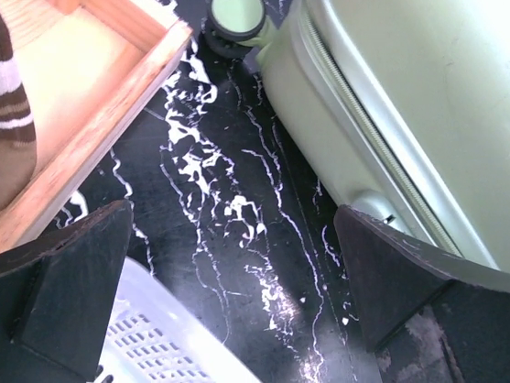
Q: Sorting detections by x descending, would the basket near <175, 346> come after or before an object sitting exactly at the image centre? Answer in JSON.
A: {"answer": "after"}
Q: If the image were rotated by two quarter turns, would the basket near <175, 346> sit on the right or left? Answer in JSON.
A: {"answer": "right"}
